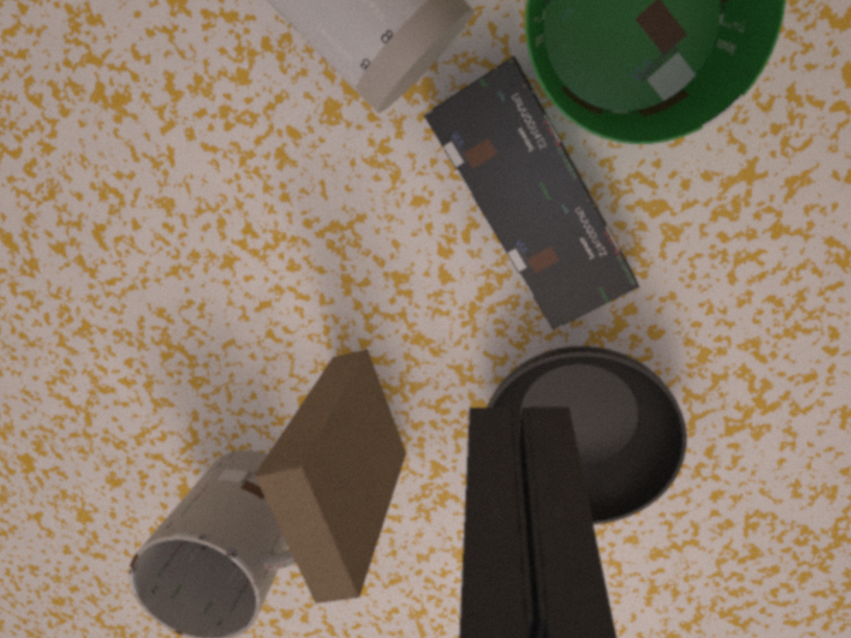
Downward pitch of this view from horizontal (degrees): 65
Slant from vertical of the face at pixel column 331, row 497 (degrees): 0
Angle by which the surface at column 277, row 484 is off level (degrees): 0
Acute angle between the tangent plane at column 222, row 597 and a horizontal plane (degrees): 88
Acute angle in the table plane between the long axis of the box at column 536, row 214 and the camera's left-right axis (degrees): 57
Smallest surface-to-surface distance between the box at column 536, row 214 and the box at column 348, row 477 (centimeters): 12
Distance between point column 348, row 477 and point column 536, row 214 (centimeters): 18
